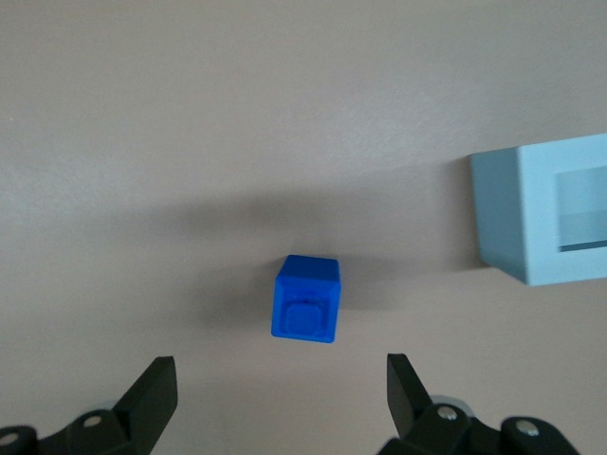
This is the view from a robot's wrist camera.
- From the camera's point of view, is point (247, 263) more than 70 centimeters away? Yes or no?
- no
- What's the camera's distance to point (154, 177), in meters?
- 0.319 meters
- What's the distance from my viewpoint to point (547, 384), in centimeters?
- 32.6 centimeters
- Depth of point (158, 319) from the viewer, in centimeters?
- 33.8 centimeters
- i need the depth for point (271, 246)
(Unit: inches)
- 12.7 inches
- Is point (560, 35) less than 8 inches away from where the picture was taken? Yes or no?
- no
